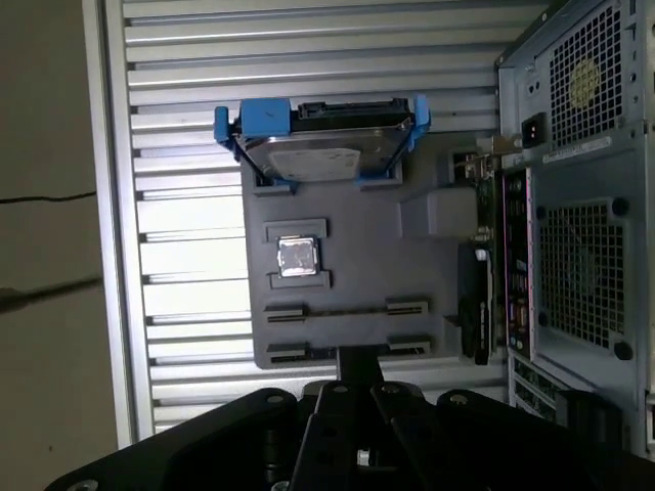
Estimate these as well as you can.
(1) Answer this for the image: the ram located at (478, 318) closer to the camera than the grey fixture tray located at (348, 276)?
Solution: yes
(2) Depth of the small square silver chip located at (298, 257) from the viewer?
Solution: 36 centimetres
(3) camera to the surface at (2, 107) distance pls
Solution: 115 centimetres
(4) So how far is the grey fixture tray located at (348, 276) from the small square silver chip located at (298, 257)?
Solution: 5 centimetres
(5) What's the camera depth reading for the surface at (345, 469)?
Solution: 7 centimetres
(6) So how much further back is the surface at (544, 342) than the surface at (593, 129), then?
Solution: 4 centimetres
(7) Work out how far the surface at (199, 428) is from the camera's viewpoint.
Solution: 9 centimetres
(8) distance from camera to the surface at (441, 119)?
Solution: 37 centimetres
